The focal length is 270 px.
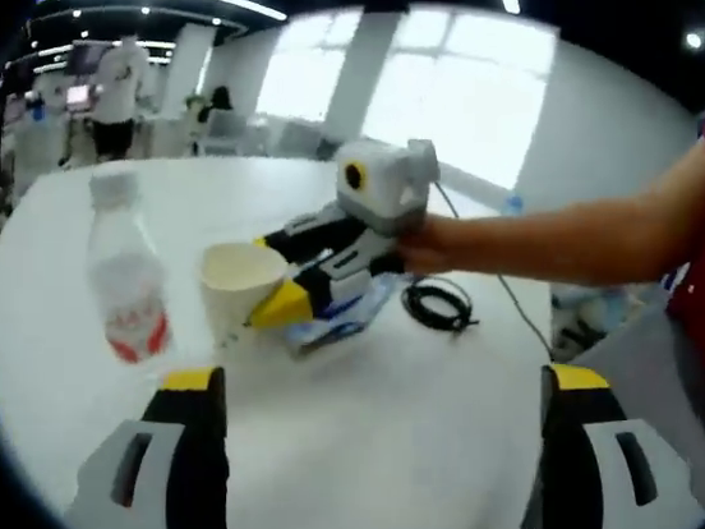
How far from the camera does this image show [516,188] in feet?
6.684

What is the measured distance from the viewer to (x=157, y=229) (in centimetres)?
37.1

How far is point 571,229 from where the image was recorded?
18.8cm

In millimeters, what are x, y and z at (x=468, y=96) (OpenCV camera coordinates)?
(1075, -1624, 2072)

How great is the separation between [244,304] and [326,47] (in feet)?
13.255

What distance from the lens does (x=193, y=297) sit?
0.915ft

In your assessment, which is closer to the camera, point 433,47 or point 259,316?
point 259,316

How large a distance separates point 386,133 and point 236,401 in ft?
9.761

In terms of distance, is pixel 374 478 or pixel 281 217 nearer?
pixel 374 478

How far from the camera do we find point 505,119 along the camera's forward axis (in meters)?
1.929

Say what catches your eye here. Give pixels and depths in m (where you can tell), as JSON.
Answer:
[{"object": "blue packet", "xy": [331, 323], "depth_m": 0.302}, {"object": "clear water bottle", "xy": [127, 286]}, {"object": "white table", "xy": [385, 415], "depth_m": 0.217}, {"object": "coiled black cable", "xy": [437, 306]}]

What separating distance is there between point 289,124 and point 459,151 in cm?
164.7

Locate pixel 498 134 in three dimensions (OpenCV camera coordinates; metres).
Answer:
(1.315, -1.193, 2.013)

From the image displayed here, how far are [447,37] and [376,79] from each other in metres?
0.973

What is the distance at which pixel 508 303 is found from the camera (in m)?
0.475

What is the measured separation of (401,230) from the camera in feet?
0.745

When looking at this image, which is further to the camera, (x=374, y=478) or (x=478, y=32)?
(x=478, y=32)

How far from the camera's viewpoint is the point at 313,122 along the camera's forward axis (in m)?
3.233
